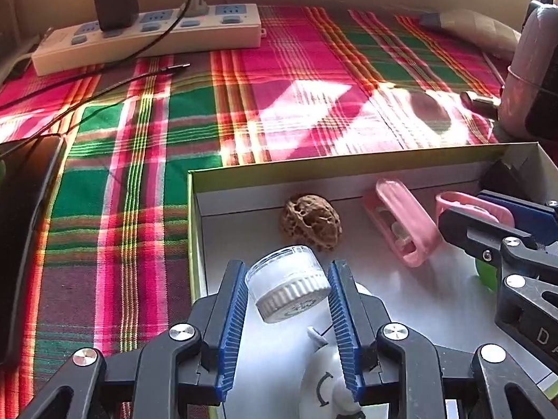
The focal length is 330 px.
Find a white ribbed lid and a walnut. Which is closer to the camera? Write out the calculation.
White ribbed lid: pixel (287, 290), depth ≈ 9.9 cm
Walnut: pixel (312, 221), depth ≈ 14.4 cm
Comparison: 9.9 < 14.4
Answer: white ribbed lid
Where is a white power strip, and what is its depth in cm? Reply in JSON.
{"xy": [149, 37], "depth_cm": 27.2}
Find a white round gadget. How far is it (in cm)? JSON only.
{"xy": [340, 404], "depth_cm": 9.5}
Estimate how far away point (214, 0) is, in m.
0.358
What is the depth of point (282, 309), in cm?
10.0
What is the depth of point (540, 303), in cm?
7.2
